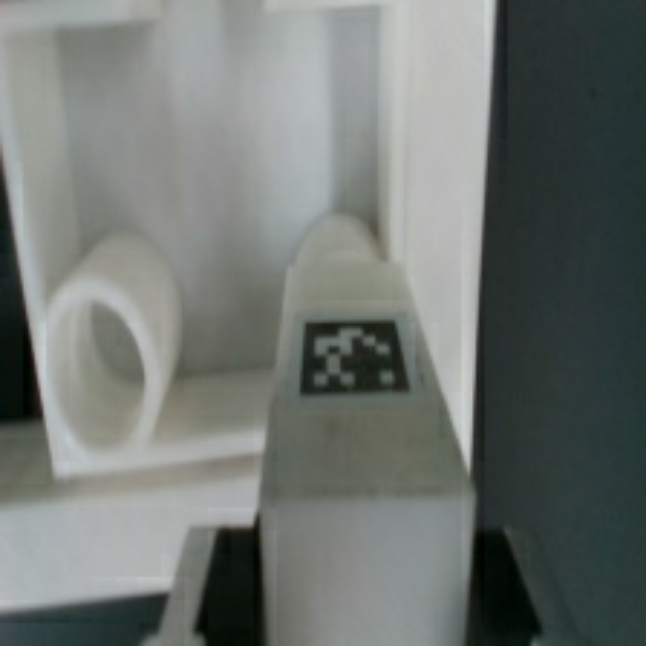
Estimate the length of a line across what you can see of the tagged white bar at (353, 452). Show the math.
Actual span ≈ 3.0 cm
Opposite edges: (266, 452), (459, 452)
Apparent span = 459 - 266 = 193 px
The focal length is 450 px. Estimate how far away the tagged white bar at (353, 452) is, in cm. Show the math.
Distance = focal length · actual span / apparent span = 450 · 3.0 / 193 = 7.0 cm
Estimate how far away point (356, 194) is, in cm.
14.7
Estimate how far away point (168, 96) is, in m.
0.138
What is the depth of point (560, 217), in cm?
15.3
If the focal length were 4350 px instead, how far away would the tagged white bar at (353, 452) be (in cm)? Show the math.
Distance = focal length · actual span / apparent span = 4350 · 3.0 / 193 = 67.6 cm
